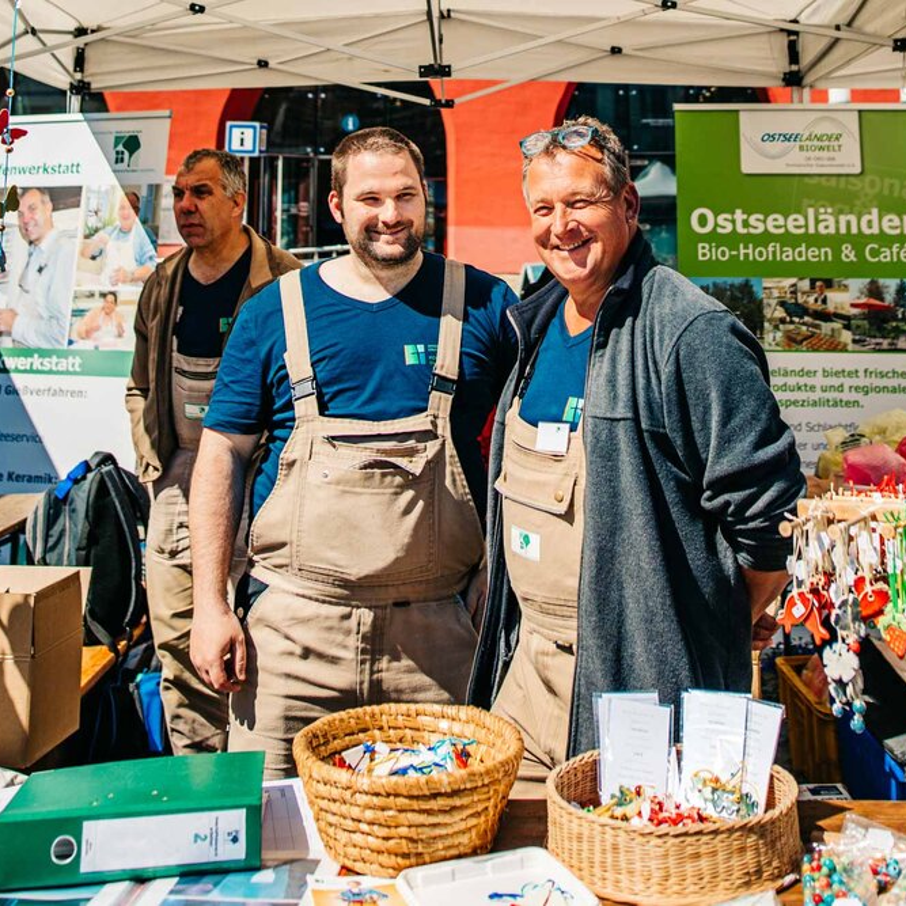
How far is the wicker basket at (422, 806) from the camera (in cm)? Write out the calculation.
Edge pixels: (291, 753), (524, 753)
Real size ≈ 31.4 cm
Size in pixels = 524 − 291 = 233 px
Focal length ≈ 900 px
Distance from the camera = focal length × real size ÷ size in pixels = 900 × 31.4 ÷ 233 = 121.3 cm
